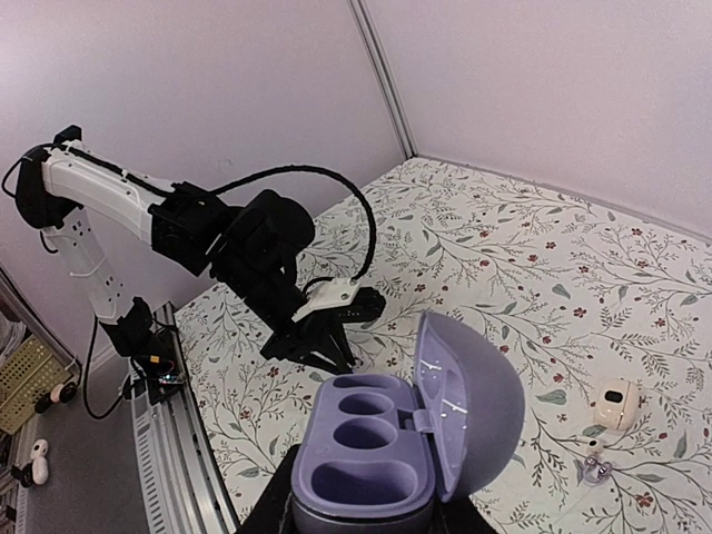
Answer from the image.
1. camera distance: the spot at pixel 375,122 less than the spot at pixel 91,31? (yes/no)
no
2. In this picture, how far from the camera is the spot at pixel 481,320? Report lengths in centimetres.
47.0 centimetres
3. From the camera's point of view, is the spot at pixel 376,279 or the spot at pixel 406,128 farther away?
the spot at pixel 406,128
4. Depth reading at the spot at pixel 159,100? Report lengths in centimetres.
66.1 centimetres
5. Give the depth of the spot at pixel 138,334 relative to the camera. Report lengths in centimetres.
55.9 centimetres
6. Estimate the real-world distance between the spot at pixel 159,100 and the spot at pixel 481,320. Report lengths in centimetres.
72.8 centimetres
